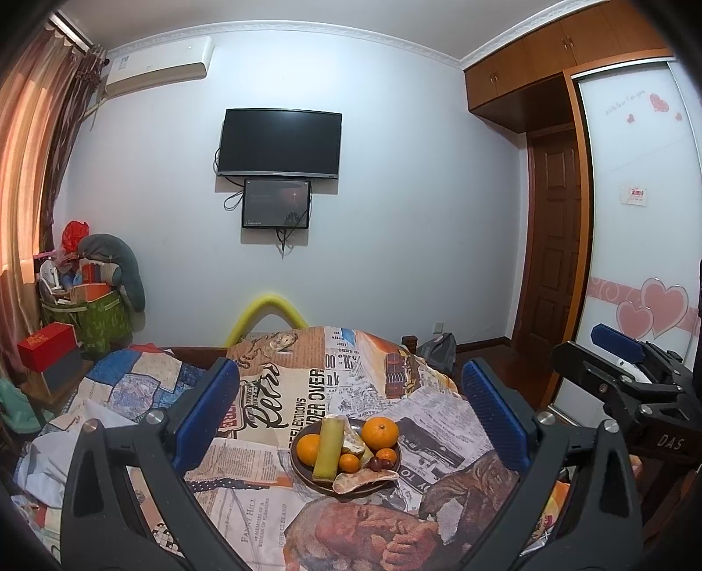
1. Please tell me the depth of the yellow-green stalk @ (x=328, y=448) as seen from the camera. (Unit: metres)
0.36
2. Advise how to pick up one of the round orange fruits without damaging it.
Close the jaws gently around its sides and lift it straight up, so it isn't squashed and doesn't knock its neighbours.
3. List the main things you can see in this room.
There is a plate of food on a newspaper-print cloth, two dark screens on the wall, an air conditioner, curtains, a wooden door and a sliding door with hearts.
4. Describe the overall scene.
This looks like a bedroom with pale walls, seen from between two dark gripper arms with blue pads. A printed cloth covers the surface in front, with food set out on it. Belongings are piled up on the left near the curtains, and wooden cabinets are on the right.
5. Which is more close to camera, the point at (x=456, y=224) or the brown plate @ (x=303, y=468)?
brown plate @ (x=303, y=468)
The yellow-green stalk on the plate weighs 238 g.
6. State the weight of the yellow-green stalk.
238 g
